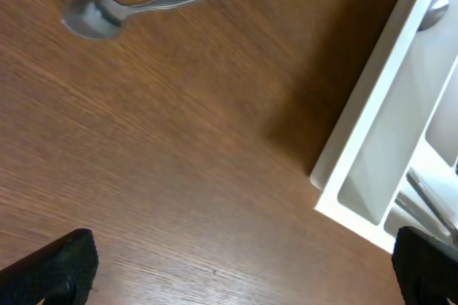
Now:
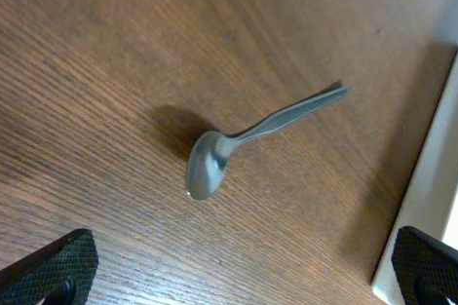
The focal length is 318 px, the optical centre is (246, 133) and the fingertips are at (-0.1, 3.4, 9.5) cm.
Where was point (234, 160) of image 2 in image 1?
[129, 24]
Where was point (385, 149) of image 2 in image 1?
[315, 48]
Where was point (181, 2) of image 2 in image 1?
out of view
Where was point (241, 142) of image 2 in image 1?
[134, 11]
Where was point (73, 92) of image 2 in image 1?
out of view
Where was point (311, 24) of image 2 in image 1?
out of view
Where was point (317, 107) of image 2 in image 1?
out of view
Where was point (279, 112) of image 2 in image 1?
out of view
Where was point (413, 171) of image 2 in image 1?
[359, 77]
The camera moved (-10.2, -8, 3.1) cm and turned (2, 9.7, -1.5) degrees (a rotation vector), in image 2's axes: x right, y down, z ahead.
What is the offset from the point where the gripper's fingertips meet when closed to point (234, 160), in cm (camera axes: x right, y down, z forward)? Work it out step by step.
Match in image 1: (129, 24)
Lens distortion: small
With the camera's turn undone = (129, 24) rotated by (-2, -9.7, 1.5) degrees = (68, 24)
Parallax in x = 68 - 234 = -166 px
Pixels from centre = 68 - 246 = -178 px
Depth = (focal length * move right - pixels from centre * move ahead) / parallax = (318 * (-10.2) - (-178) * 3.1) / (-166) = (-3243.6 - (-551.8)) / (-166) = -2691.8 / (-166) = 16.2 cm
Right of the camera = (x - centre x) * depth / focal length = (234 - 246) * 16.2 / 318 = -0.6 cm
Down from the camera = (y - centre y) * depth / focal length = (160 - 133) * 16.2 / 318 = 1.4 cm
From the fingertips = (right, down, depth) - fingertips = (-0.6, 1.4, 16.2) - (-0.1, 3.4, 9.5) = (-0.5, -2.0, 6.7) cm
Between the fingers? no
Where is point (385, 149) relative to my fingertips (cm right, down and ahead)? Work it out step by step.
Match in image 1: (315, 48)
Lens distortion: small
With the camera's turn undone = (315, 48) rotated by (-2, -9.7, 1.5) degrees = (262, 63)
Parallax in x = 262 - 385 = -123 px
Pixels from centre = 262 - 246 = 16 px
Depth = (focal length * move right - pixels from centre * move ahead) / parallax = (318 * (-10.2) - 16 * 3.1) / (-123) = (-3243.6 - 49.6) / (-123) = -3293.2 / (-123) = 26.8 cm
Right of the camera = (x - centre x) * depth / focal length = (385 - 246) * 26.8 / 318 = 11.7 cm
Down from the camera = (y - centre y) * depth / focal length = (149 - 133) * 26.8 / 318 = 1.3 cm
From the fingertips = (right, down, depth) - fingertips = (11.7, 1.3, 26.8) - (-0.1, 3.4, 9.5) = (11.8, -2.1, 17.3) cm
Between the fingers? no
